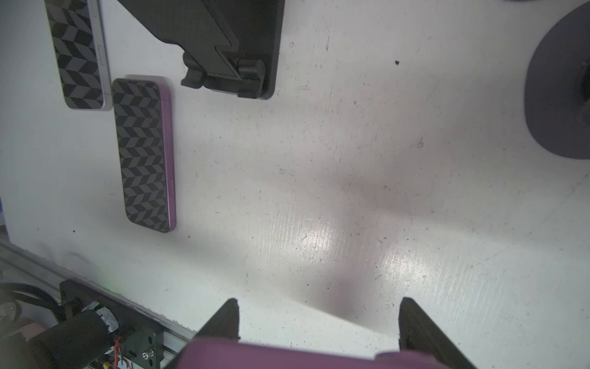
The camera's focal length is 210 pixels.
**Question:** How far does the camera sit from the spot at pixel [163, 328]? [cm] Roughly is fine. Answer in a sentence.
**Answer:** Relative to the camera, the spot at pixel [163, 328] sits at a depth of 27 cm.

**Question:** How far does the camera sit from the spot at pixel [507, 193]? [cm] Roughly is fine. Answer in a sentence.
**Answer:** Relative to the camera, the spot at pixel [507, 193] sits at a depth of 14 cm.

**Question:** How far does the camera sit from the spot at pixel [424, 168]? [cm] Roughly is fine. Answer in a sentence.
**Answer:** Relative to the camera, the spot at pixel [424, 168] sits at a depth of 15 cm.

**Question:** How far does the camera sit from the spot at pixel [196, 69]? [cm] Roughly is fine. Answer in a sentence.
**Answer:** Relative to the camera, the spot at pixel [196, 69] sits at a depth of 16 cm.

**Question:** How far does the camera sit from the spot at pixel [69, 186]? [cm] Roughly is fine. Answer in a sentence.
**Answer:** Relative to the camera, the spot at pixel [69, 186] sits at a depth of 28 cm.

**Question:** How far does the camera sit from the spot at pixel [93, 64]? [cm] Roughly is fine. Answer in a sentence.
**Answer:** Relative to the camera, the spot at pixel [93, 64] sits at a depth of 23 cm.

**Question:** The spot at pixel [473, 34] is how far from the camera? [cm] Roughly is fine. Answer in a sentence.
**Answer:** The photo places the spot at pixel [473, 34] at a depth of 13 cm.

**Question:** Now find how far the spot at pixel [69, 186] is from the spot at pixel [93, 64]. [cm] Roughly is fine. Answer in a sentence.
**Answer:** The straight-line distance between the spot at pixel [93, 64] and the spot at pixel [69, 186] is 17 cm.

